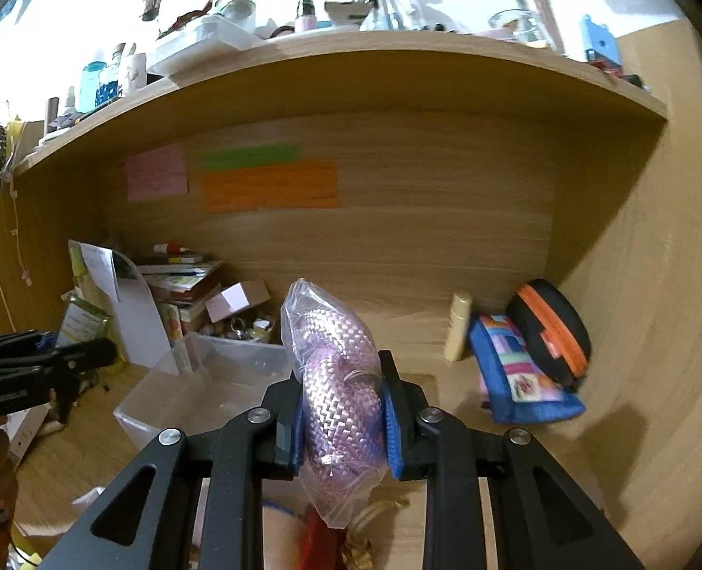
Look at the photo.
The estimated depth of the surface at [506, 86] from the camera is 7.2 in.
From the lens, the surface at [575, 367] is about 9.6 in away.
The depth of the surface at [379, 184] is 14.5 in.
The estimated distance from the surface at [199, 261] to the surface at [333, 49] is 14.3 in.
